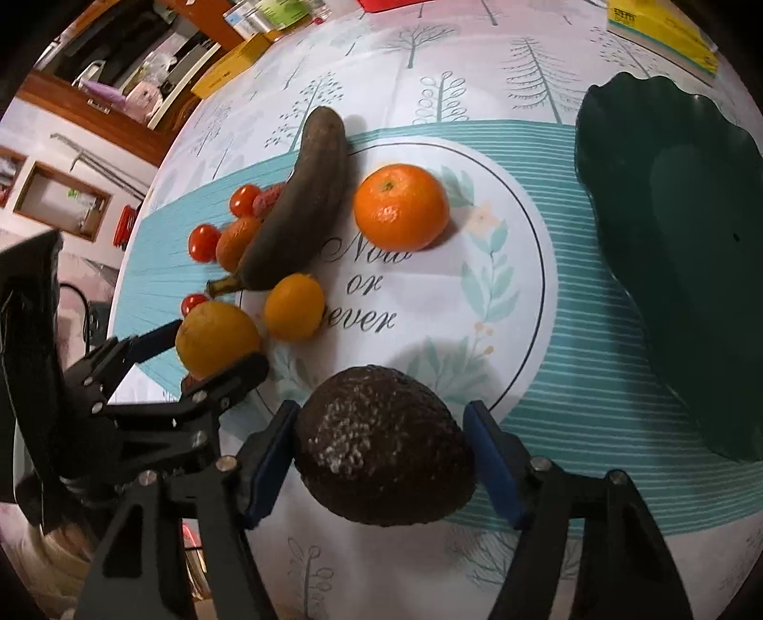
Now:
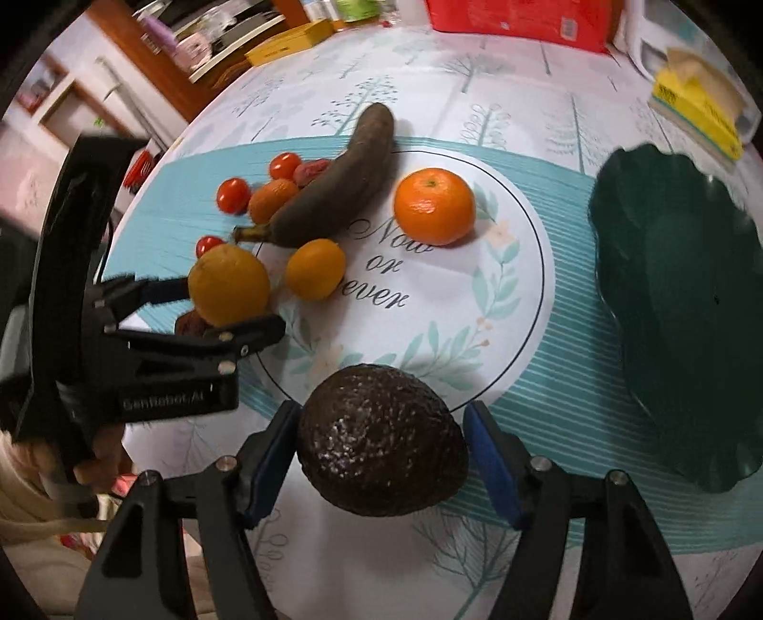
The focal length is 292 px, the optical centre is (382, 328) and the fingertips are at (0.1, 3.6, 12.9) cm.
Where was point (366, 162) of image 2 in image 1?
[318, 176]
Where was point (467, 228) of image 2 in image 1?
[442, 223]
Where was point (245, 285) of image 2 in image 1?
[227, 343]
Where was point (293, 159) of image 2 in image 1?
[251, 190]
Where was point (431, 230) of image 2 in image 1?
[401, 238]
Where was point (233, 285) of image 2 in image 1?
[215, 346]
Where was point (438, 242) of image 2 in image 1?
[414, 248]
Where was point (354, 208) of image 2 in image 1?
[319, 230]
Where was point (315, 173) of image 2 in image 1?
[272, 202]
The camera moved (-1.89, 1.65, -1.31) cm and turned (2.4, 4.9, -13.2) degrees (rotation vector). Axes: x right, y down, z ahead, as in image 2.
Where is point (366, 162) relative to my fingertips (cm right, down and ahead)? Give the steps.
Match in image 1: (318, 176)
Lens distortion: large, but it mostly cancels out here
With the camera's turn undone = (318, 176) rotated by (-2.4, -4.9, 13.2) degrees = (328, 175)
Disparity in x = 328 - 366 = -38 px
Pixels from centre = 328 - 382 = -54 px
Depth = (focal length * move right - pixels from centre * move ahead) / disparity = (292 * (-1.89) - (-54) * (-1.31)) / (-38) = (-551.88 - 70.74) / (-38) = -622.62 / (-38) = 16.4 cm
Right of the camera: about -1.0 cm
Down from the camera: about -10.5 cm
From the fingertips = (right, down, depth) - fingertips = (-1.0, -10.5, 16.4) - (0.1, 3.6, 12.9) = (-1.1, -14.1, 3.5) cm
Between the fingers? no
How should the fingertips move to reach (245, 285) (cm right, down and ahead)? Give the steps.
Match in image 1: (227, 343)
Lens distortion: large, but it mostly cancels out here
With the camera's turn undone = (227, 343) rotated by (-2.4, -4.9, 13.2) degrees = (193, 316)
Disparity in x = 193 - 245 = -52 px
Pixels from centre = 193 - 382 = -189 px
Depth = (focal length * move right - pixels from centre * move ahead) / disparity = (292 * (-1.89) - (-189) * (-1.31)) / (-52) = (-551.88 - 247.59) / (-52) = -799.47 / (-52) = 15.4 cm
Right of the camera: about -7.9 cm
Down from the camera: about -2.4 cm
From the fingertips = (right, down, depth) - fingertips = (-7.9, -2.4, 15.4) - (0.1, 3.6, 12.9) = (-8.0, -6.0, 2.5) cm
Between the fingers? no
